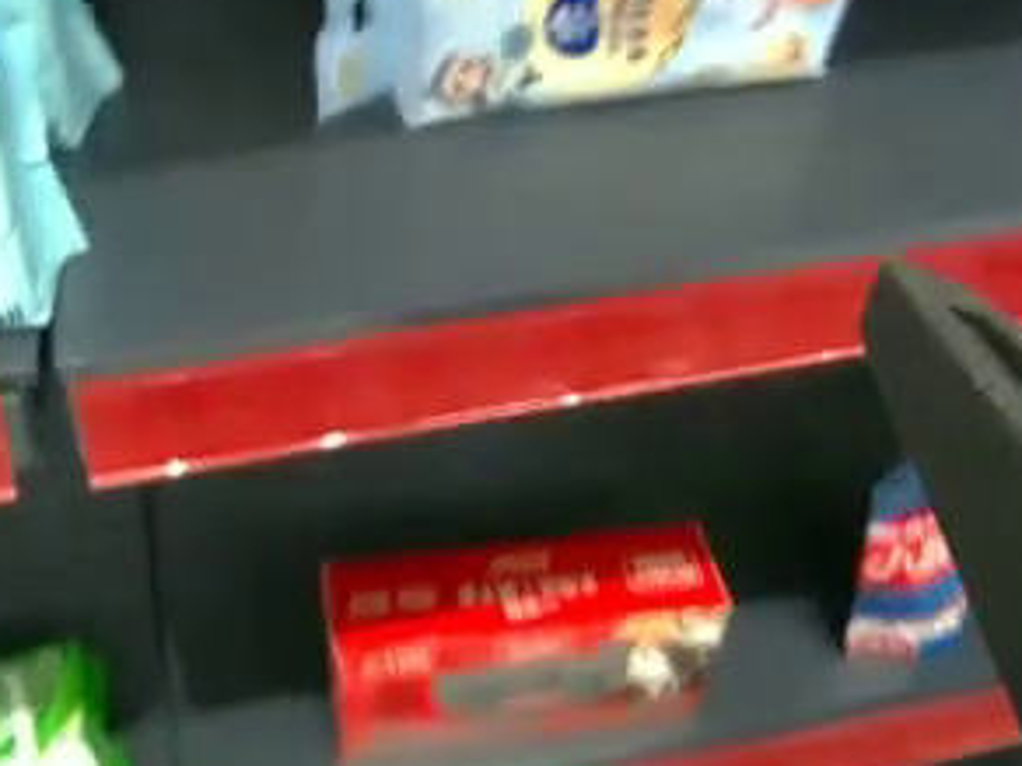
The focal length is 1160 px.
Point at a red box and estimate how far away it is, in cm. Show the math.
Pixel: (544, 638)
Opposite edges: (333, 661), (726, 617)
Apparent size = √((726 - 333)² + (661 - 617)²) = 395 px
Real size ≈ 23.7 cm
Depth = focal length · real size / apparent size = 1160 · 23.7 / 395 = 69.6 cm
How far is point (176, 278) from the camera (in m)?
0.46
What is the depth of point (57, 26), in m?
0.51
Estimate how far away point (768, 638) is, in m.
0.81
